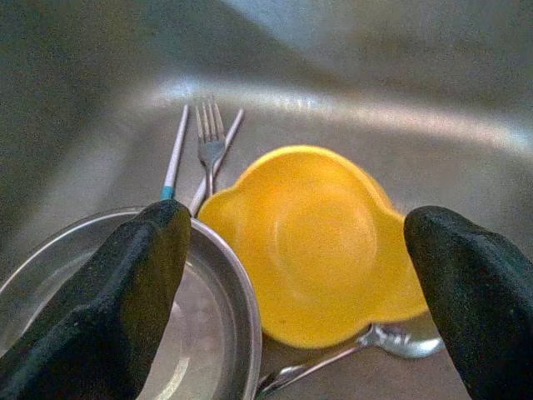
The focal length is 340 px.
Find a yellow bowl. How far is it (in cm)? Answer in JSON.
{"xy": [312, 242], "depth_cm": 20.2}
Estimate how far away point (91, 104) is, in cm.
25.2
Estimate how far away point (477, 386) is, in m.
0.069
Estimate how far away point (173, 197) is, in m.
0.251
